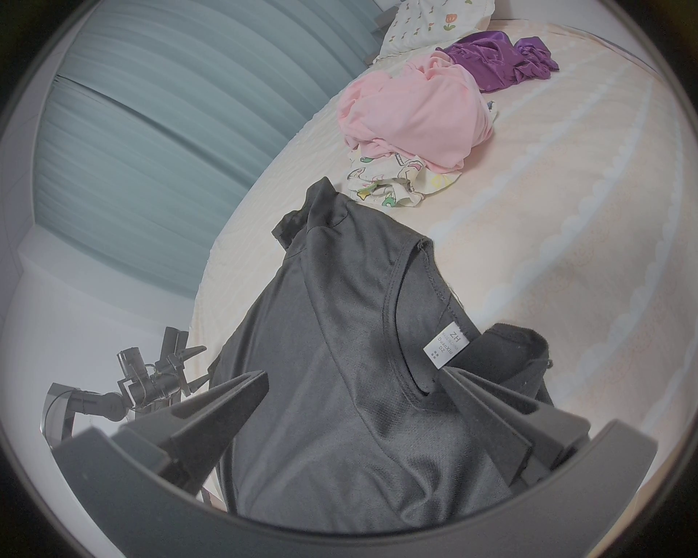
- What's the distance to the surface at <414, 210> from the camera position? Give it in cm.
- 18.6 cm
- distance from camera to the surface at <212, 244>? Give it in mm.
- 1584 mm
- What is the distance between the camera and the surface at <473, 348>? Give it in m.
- 0.107 m
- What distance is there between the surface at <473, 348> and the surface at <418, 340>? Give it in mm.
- 43 mm
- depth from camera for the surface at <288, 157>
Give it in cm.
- 68.9 cm
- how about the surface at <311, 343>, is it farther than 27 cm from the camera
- no
